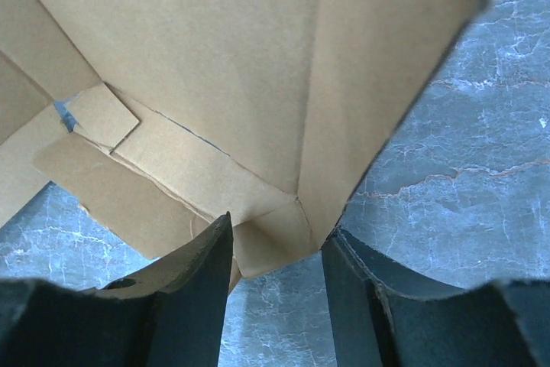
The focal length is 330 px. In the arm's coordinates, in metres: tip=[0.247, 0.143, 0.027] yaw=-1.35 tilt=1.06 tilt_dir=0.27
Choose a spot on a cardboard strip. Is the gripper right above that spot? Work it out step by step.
Cardboard strip: pixel (3, 183)
Going straight down, the gripper lands at: (278, 223)
Gap right in the image ≈ -0.145 m
Gap up in the image ≈ 0.021 m
Image right, in the arm's axes = (cos(yaw), sin(yaw)) = (cos(-1.35), sin(-1.35)) = (0.219, -0.976)
Image up, in the arm's axes = (-sin(yaw), cos(yaw)) = (0.976, 0.219)
Move = gap right × image right + gap up × image up = -0.145 × (0.219, -0.976) + 0.021 × (0.976, 0.219) = (-0.011, 0.146) m
Goal = tip + move = (0.247, 0.143) + (-0.011, 0.146) = (0.236, 0.289) m
Length of the move = √((-0.011)² + 0.146²) = 0.146 m
Lined up (within 0.02 m)? 0.146 ≥ 0.02, so no
